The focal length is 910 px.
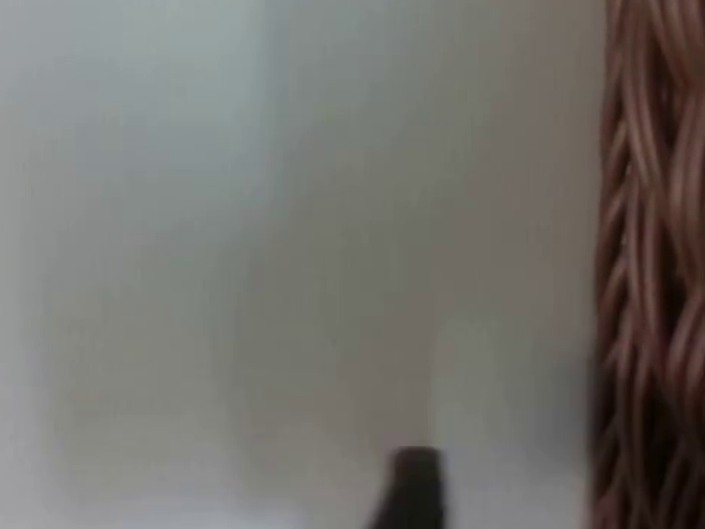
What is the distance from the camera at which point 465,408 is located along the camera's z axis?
142 mm

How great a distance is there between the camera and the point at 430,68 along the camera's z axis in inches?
5.07

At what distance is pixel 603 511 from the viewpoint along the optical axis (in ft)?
0.475

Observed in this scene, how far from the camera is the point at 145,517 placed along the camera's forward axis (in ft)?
0.415

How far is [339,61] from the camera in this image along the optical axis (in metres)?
0.124

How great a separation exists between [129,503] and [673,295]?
77 millimetres

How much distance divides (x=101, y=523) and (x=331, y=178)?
56mm

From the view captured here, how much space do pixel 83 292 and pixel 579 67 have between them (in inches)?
3.12

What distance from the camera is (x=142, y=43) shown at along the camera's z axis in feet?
0.374

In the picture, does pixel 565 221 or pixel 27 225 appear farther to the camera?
pixel 565 221

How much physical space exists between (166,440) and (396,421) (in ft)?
0.113

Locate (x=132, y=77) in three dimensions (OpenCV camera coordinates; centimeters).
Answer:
(-2.7, -2.3, 11.4)

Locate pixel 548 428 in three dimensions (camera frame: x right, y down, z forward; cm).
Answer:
(3.2, 2.7, 14.8)

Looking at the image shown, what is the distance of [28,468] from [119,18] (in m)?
0.059

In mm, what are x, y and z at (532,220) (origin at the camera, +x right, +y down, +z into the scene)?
(28, -7, 140)

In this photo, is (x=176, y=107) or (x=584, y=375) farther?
(x=584, y=375)

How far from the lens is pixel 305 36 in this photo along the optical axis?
0.121 meters

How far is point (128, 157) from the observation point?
11.6cm

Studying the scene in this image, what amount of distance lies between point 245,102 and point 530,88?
4.4cm

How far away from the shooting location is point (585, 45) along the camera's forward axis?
137 millimetres
